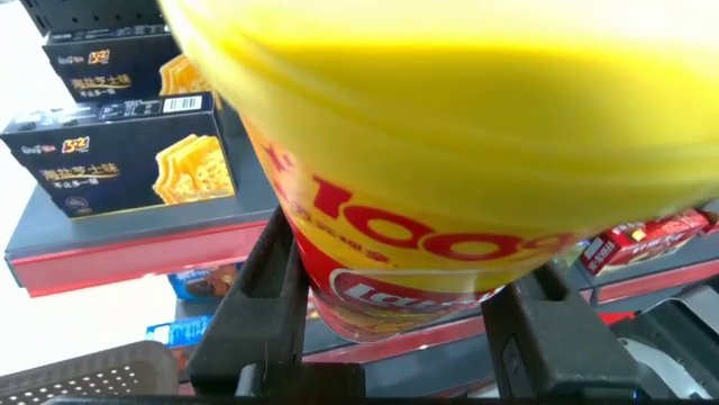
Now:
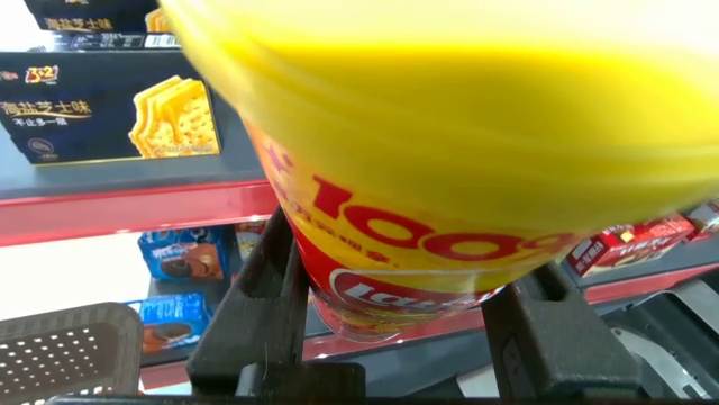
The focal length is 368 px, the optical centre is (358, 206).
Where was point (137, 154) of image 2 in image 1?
[161, 202]
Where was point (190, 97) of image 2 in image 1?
[206, 151]
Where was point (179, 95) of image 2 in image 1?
[196, 150]
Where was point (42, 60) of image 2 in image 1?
[75, 133]
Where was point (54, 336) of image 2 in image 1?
[100, 375]
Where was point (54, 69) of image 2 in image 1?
[86, 139]
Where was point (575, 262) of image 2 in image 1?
[588, 262]
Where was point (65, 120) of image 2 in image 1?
[97, 180]
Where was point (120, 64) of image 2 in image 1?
[142, 129]
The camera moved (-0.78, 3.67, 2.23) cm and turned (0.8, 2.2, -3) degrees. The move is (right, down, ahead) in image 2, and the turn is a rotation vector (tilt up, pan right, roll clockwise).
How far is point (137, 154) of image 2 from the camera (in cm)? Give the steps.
In image 1: (161, 202)
Lens distortion: small
Without the rotation = (161, 202) rotated by (-0.8, -2.2, 3) degrees = (143, 196)
Parallax in y = 196 − 154 = 42 px
Pixels from centre = 196 − 206 = -10 px
Depth = (focal length × move down − pixels from centre × move ahead) ÷ parallax = (368 × 3.67 − (-10) × 2.23) ÷ 42 = (1350.56 − (-22.3)) ÷ 42 = 1372.86 ÷ 42 = 32.7 cm
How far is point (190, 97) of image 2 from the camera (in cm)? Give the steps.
In image 1: (206, 151)
Lens distortion: small
Without the rotation = (206, 151) rotated by (-0.8, -2.2, 3) degrees = (193, 147)
Parallax in y = 147 − 97 = 50 px
Pixels from centre = 147 − 206 = -59 px
Depth = (focal length × move down − pixels from centre × move ahead) ÷ parallax = (368 × 3.67 − (-59) × 2.23) ÷ 50 = (1350.56 − (-131.57)) ÷ 50 = 1482.13 ÷ 50 = 29.6 cm
